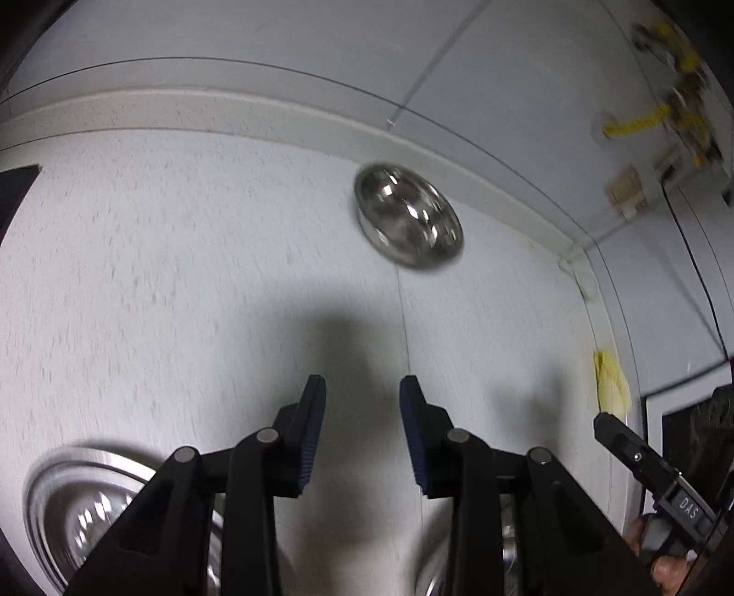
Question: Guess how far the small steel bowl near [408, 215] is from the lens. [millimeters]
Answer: 282 millimeters

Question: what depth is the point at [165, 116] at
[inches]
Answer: 8 inches

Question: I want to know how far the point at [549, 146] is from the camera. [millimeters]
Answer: 281 millimeters

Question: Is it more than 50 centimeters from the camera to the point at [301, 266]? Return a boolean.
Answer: false

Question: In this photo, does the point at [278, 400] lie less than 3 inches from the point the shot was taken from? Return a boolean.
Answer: false

